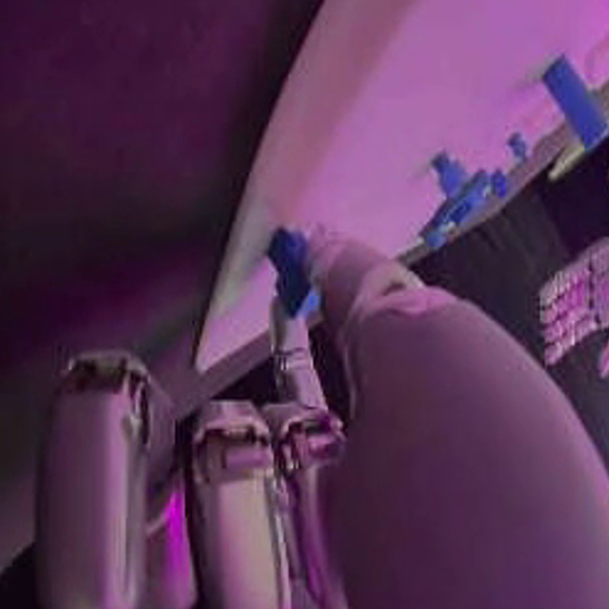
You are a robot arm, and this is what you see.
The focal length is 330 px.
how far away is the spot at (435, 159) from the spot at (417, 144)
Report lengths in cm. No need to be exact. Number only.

2

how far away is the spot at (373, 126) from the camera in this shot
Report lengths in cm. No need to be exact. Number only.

9

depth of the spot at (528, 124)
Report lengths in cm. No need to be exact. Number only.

21

